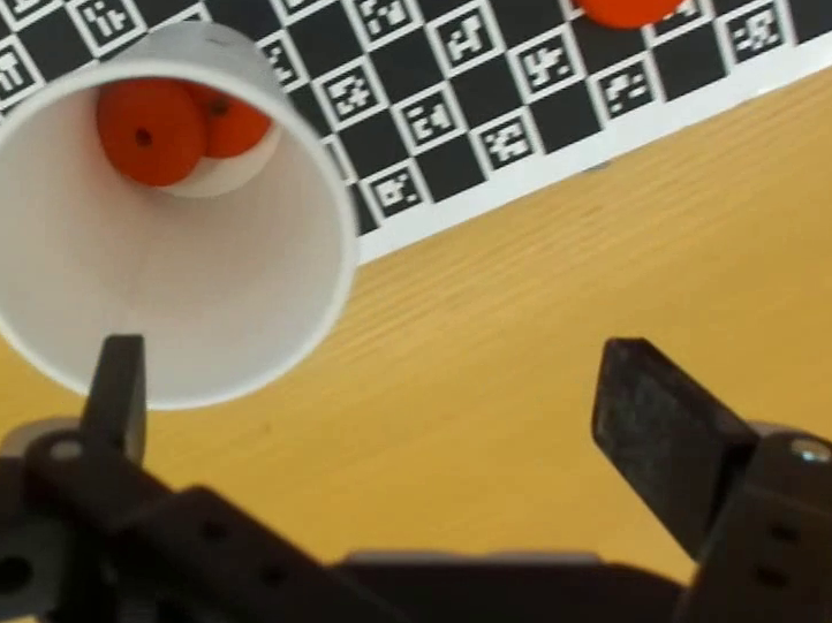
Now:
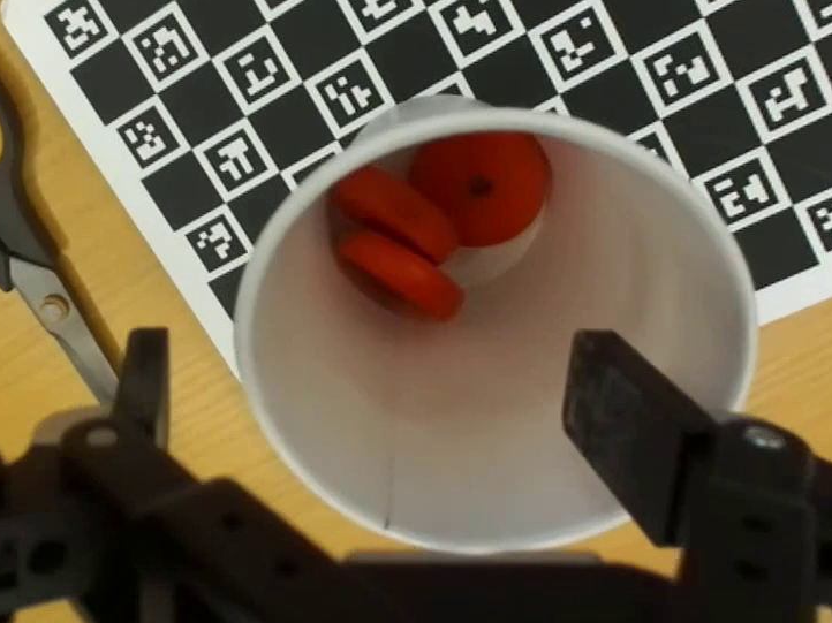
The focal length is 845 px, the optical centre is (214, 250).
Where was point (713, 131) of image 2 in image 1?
[408, 66]
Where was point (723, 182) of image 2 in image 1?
[415, 109]
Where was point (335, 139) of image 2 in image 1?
[95, 58]
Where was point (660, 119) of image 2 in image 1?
[366, 53]
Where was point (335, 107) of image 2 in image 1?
[94, 28]
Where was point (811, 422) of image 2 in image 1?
[499, 308]
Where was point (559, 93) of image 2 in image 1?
[284, 26]
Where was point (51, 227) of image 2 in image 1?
out of view
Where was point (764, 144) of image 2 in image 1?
[447, 79]
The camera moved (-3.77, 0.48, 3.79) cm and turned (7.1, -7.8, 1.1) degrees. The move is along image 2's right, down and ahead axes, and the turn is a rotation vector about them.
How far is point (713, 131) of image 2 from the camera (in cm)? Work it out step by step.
Same point in image 1: (408, 66)
Lens distortion: small
With the camera's turn undone = (408, 66) rotated by (-7.1, 7.8, -1.1) degrees = (526, 163)
Shift in x = 526 - 713 = -187 px
Pixels from centre = 526 - 214 = 312 px
Depth = (focal length · move right - pixels from centre · move ahead) / shift = (845 · (-3.77) - 312 · 3.79) / (-187) = (-3185.65 - 1182.48) / (-187) = -4368.13 / (-187) = 23.4 cm
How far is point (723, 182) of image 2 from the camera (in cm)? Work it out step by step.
Same point in image 1: (415, 109)
Lens distortion: small
With the camera's turn undone = (415, 109) rotated by (-7.1, 7.8, -1.1) degrees = (536, 206)
Shift in x = 536 - 723 = -187 px
Pixels from centre = 536 - 214 = 322 px
Depth = (focal length · move right - pixels from centre · move ahead) / shift = (845 · (-3.77) - 322 · 3.79) / (-187) = (-3185.65 - 1220.38) / (-187) = -4406.03 / (-187) = 23.6 cm
